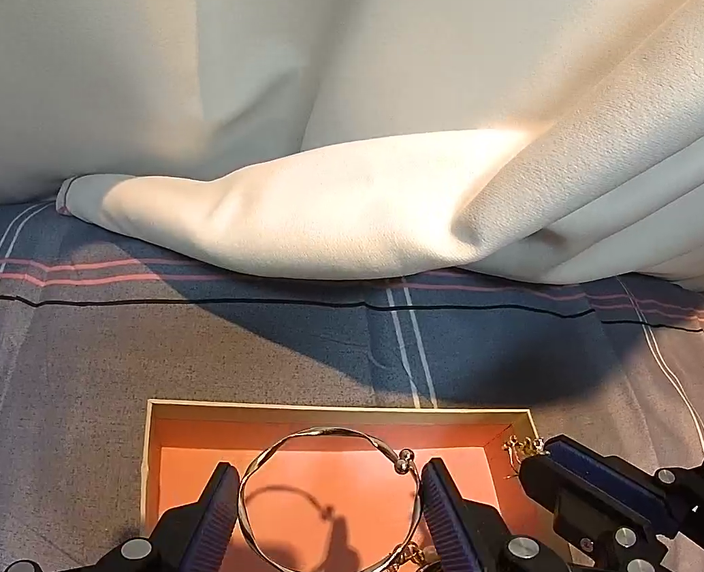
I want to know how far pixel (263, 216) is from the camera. Approximately 20.4 cm.
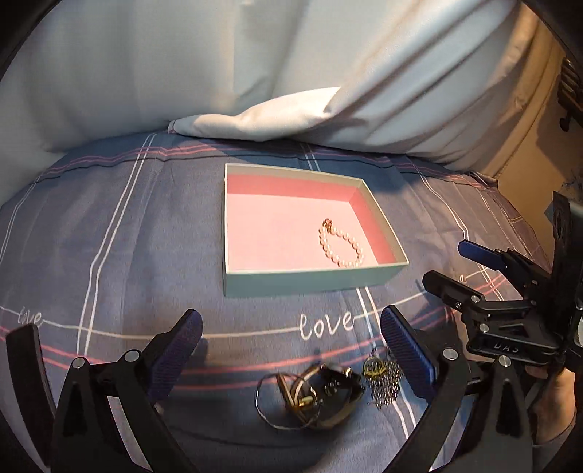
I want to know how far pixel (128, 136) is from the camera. Approximately 32.9 cm.
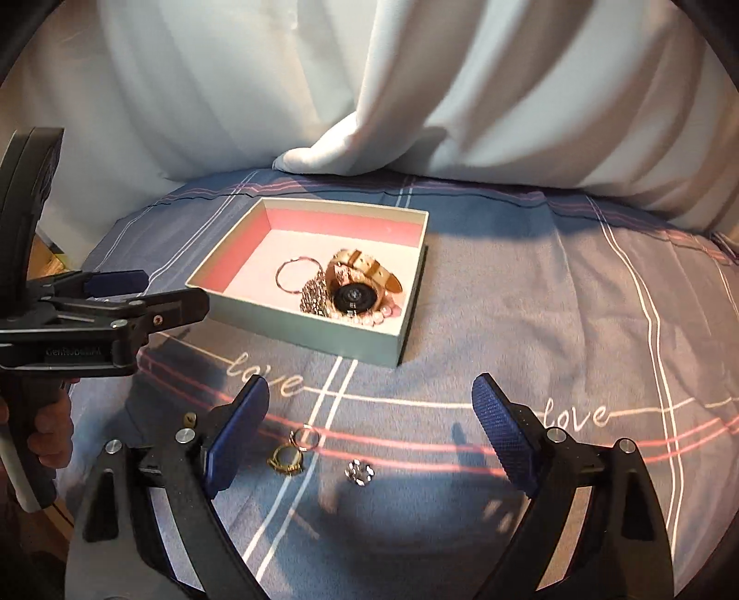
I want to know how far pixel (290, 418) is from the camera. Approximately 19.3 cm.
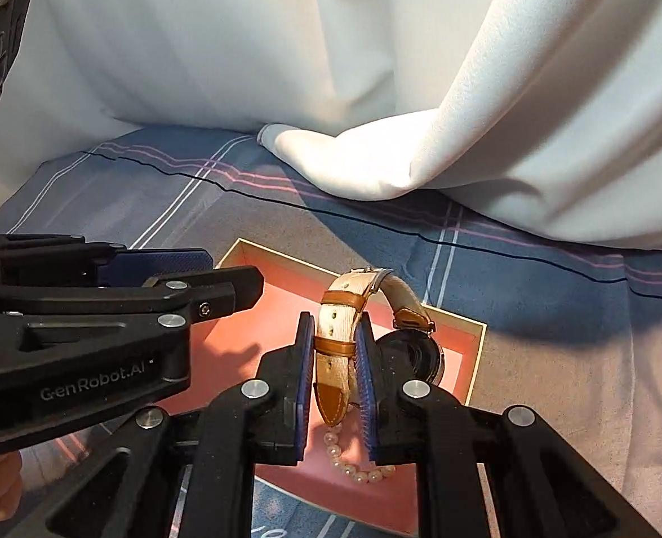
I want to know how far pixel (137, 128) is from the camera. Approximately 53.2 cm.
